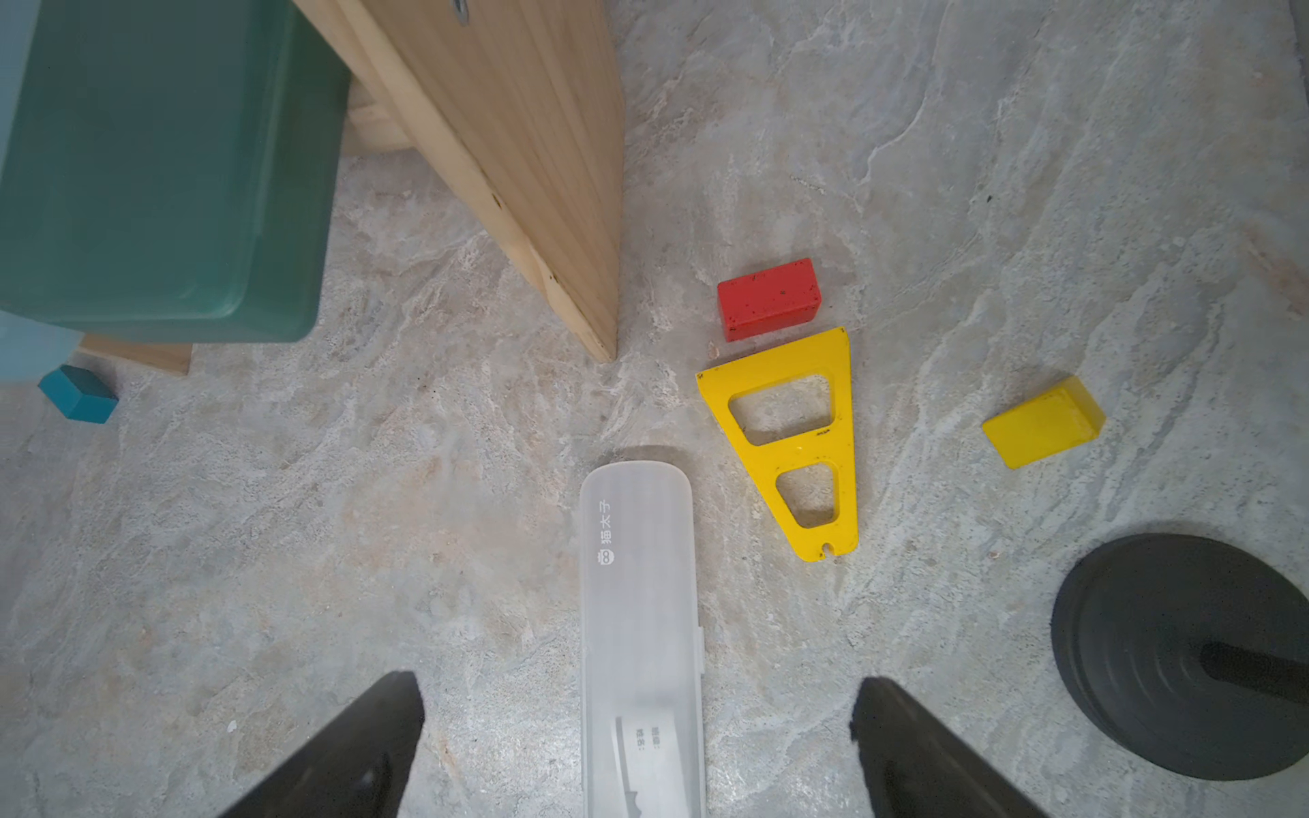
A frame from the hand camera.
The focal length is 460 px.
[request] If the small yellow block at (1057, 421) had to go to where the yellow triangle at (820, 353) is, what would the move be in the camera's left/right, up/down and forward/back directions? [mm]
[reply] 114 to the left; 41 up; 39 forward
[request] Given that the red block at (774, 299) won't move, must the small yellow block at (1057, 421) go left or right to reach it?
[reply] left
